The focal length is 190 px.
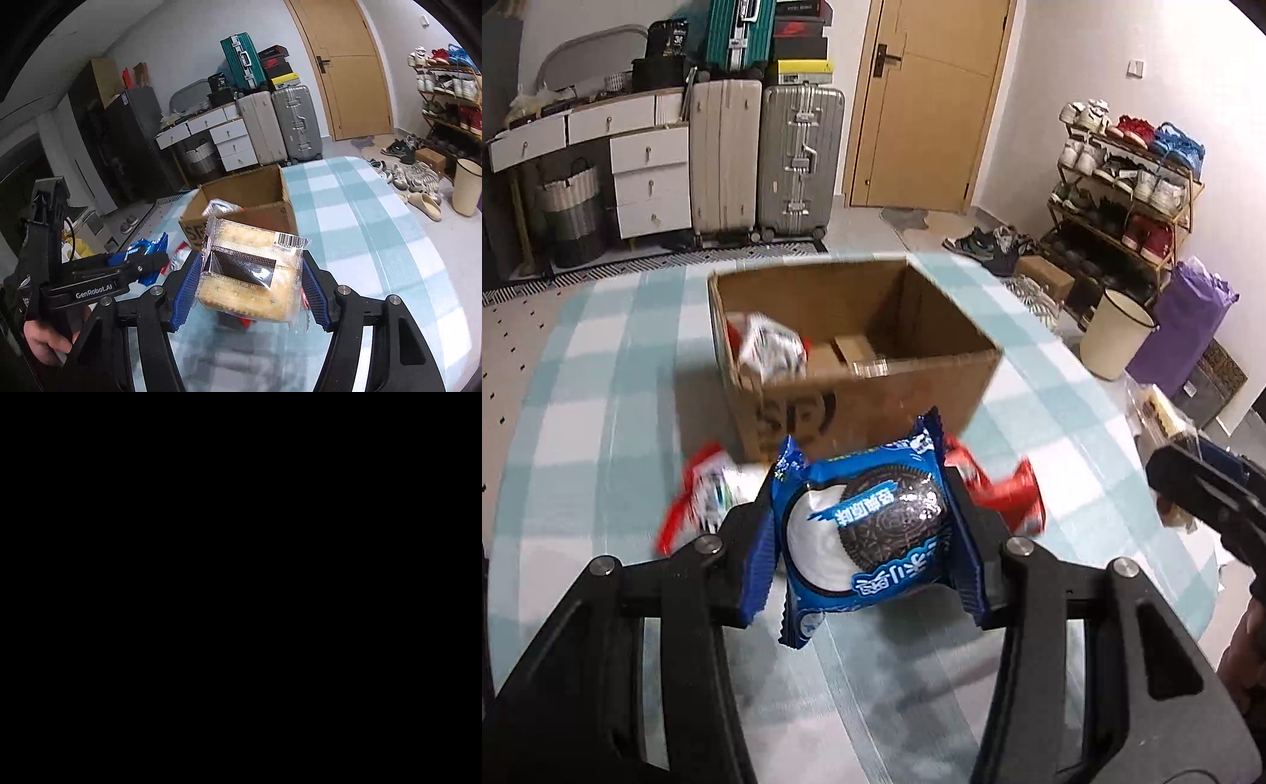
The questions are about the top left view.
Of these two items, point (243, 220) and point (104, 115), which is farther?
point (104, 115)

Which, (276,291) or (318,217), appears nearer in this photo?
(276,291)

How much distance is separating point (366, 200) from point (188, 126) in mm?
1781

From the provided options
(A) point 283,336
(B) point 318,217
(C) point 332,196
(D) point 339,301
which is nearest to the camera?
(D) point 339,301

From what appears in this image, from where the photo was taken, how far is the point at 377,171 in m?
1.018

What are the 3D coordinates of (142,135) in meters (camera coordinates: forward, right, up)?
(1.709, -1.199, 0.818)

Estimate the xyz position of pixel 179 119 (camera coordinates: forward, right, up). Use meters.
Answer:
(1.722, -0.756, 0.959)

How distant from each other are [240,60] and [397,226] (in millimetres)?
1778

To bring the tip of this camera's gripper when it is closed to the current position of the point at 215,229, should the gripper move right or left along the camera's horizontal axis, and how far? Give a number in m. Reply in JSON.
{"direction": "left", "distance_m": 0.024}

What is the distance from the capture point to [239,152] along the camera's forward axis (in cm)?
181.2

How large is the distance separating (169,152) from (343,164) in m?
1.992

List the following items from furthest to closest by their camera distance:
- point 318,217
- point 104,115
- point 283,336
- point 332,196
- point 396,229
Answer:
point 104,115 > point 332,196 > point 318,217 > point 396,229 > point 283,336

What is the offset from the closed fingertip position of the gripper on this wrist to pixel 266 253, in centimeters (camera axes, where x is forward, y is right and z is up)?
(-2.0, 0.9, 0.9)

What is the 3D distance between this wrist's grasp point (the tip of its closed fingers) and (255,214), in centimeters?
15.7

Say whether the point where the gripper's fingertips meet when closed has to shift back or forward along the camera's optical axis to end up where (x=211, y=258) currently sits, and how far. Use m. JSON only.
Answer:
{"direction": "back", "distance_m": 0.022}

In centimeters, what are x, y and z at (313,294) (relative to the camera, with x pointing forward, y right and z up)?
(8.0, 3.1, -4.2)

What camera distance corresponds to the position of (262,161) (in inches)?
72.10

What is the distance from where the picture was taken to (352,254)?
0.873 feet

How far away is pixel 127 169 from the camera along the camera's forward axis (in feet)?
6.696

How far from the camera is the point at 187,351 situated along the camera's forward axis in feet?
0.671

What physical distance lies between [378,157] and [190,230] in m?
1.769

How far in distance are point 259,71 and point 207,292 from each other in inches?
72.32

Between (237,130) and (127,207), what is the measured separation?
6.926 feet

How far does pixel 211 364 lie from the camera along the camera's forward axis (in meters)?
0.182

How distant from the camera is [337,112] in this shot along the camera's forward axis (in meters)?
1.833

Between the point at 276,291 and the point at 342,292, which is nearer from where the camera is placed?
the point at 342,292

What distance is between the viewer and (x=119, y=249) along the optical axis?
5.041 feet
